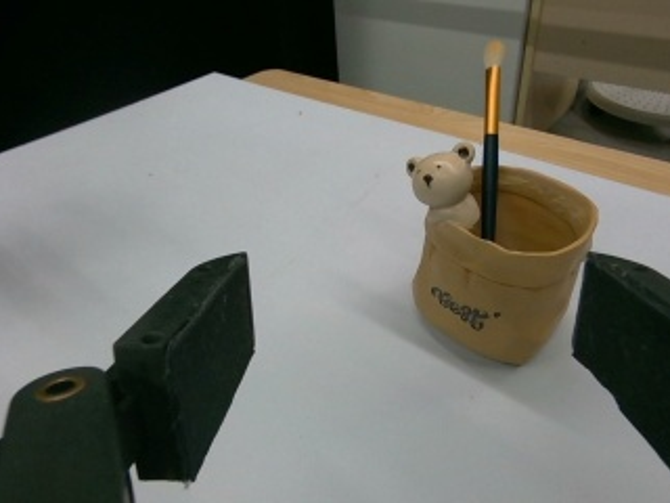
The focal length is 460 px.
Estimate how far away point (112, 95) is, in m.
1.086
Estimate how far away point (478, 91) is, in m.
1.510
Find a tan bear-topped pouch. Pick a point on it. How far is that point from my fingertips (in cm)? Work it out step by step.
Where the fingertips would meet: pixel (410, 277), depth: about 11.2 cm
Tan bear-topped pouch: pixel (490, 288), depth: about 20.5 cm
Ahead = object depth - fingertip depth = 20.5 - 11.2 = 9.3 cm
Right of the fingertips: about 4.4 cm
Down from the fingertips: about 1.0 cm
Straight-line distance = sqrt(ahead^2 + right^2 + down^2) = sqrt(9.3^2 + 4.4^2 + 1.0^2) = 10.3 cm
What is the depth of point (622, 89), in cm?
176.2
